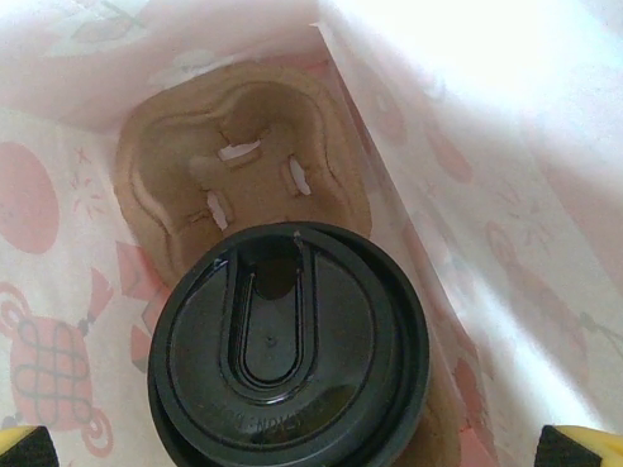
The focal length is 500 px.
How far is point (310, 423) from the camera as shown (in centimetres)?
14.9

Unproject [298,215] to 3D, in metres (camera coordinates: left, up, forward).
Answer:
(0.007, 0.009, 0.254)

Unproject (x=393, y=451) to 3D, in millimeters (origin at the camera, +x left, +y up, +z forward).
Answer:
(-24, -65, 145)

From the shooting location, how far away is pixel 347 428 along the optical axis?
0.467 feet

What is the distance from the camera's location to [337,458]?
0.475 ft

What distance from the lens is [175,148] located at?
0.240 metres

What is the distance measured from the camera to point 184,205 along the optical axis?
24.6 centimetres

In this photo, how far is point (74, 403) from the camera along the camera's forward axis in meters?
0.163

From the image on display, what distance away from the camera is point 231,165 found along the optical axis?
0.834 feet

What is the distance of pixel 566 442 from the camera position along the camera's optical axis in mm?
83

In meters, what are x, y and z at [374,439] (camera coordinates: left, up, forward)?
(-0.019, -0.062, 0.147)

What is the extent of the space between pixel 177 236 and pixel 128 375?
0.244 feet

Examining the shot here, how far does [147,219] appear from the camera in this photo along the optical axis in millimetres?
233
